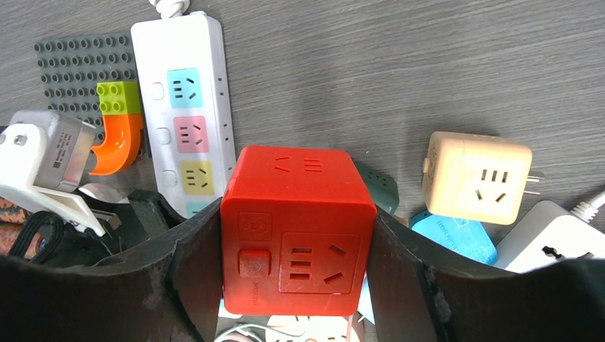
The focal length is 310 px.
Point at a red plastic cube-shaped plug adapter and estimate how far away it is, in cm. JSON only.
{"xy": [300, 185], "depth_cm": 12.2}
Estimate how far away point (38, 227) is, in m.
0.222
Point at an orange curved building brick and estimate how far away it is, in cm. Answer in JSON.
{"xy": [118, 146], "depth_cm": 32.2}
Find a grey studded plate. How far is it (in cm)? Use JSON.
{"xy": [65, 64], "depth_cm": 32.7}
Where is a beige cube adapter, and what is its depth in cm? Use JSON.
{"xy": [477, 179], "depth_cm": 21.0}
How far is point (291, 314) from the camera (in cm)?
13.0
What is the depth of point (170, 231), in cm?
10.0
